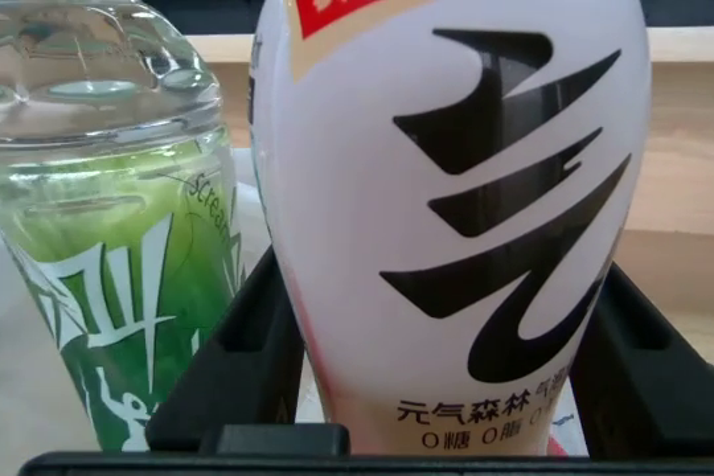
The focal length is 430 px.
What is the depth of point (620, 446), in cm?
7.6
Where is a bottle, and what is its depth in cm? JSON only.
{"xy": [450, 131], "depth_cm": 5.3}
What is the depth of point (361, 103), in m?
0.053
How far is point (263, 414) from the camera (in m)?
0.070
